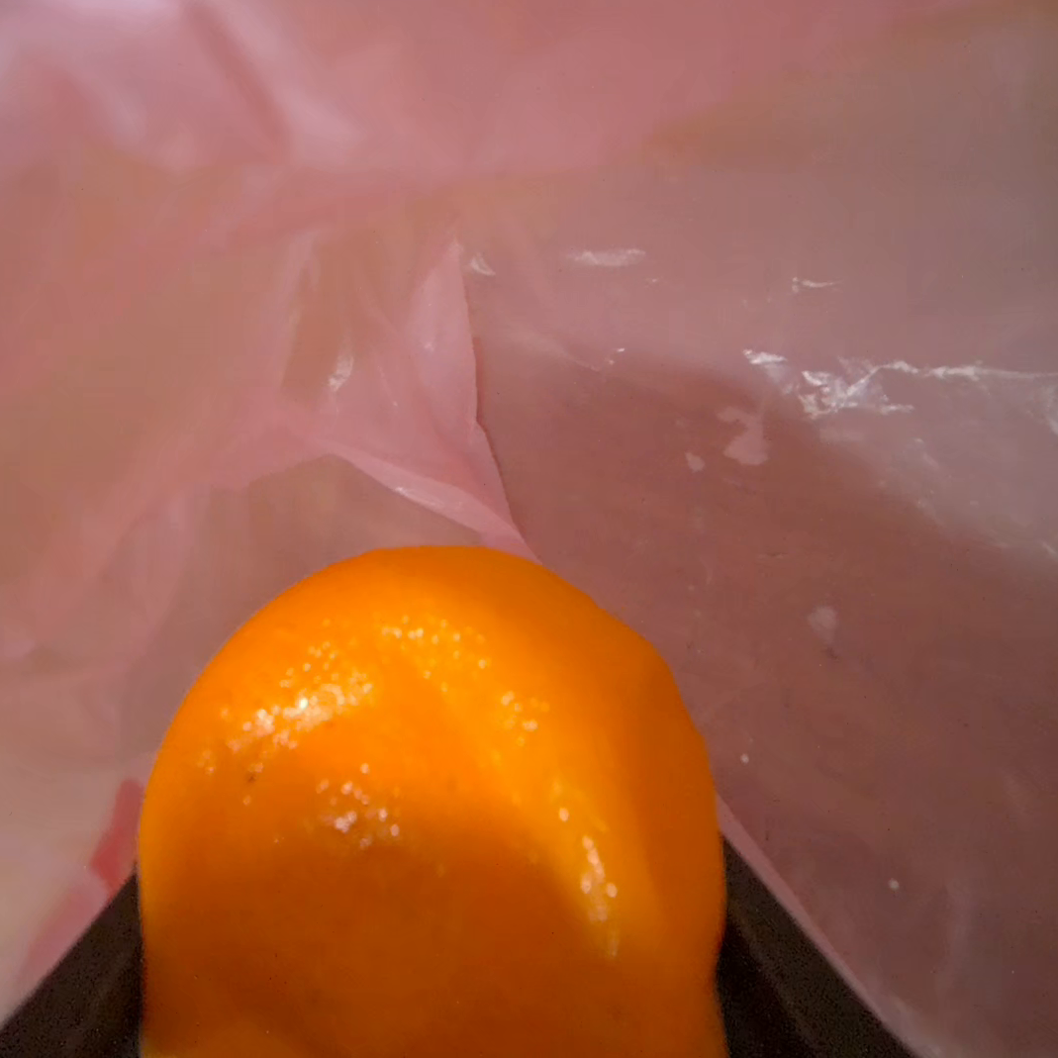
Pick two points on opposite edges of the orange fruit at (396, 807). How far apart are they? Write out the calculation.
Physical span ≈ 6.1 cm
Edge pixels: (144, 807), (714, 807)
Apparent span = 714 - 144 = 570 px
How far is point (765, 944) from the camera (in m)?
0.067
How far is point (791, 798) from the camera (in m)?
0.146
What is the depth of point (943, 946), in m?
0.128
